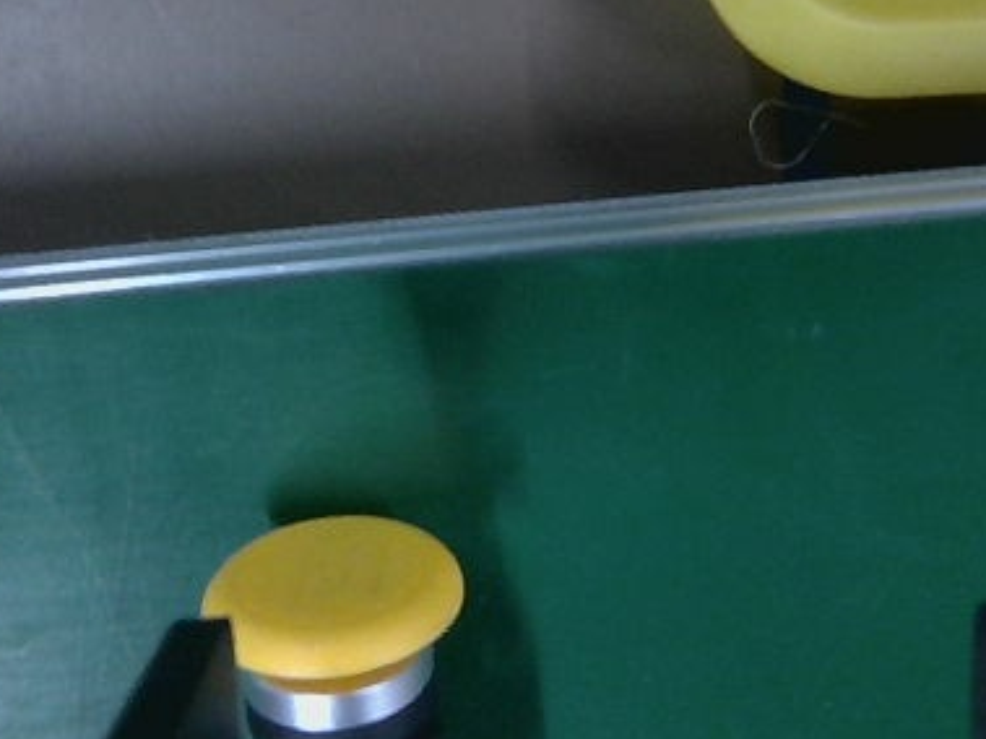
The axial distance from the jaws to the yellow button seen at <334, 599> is 3 centimetres.
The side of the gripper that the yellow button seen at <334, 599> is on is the left.
